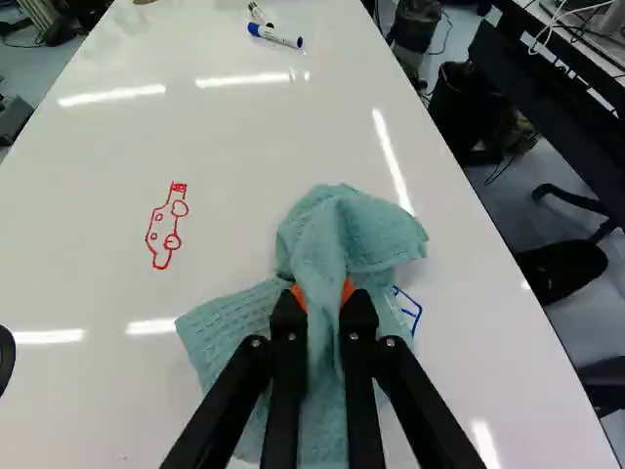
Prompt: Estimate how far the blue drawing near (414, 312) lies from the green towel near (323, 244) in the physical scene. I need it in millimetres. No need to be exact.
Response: Approx. 103 mm

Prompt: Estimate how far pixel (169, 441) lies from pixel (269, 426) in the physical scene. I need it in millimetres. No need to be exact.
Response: Approx. 134 mm

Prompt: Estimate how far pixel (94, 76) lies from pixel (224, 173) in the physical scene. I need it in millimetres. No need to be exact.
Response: Approx. 349 mm

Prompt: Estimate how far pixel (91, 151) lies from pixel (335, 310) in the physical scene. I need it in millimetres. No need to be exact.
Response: Approx. 378 mm

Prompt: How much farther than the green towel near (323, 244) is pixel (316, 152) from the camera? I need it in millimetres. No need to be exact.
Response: Approx. 121 mm

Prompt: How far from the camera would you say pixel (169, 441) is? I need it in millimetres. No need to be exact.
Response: Approx. 161 mm

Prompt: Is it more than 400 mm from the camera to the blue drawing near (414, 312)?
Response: No

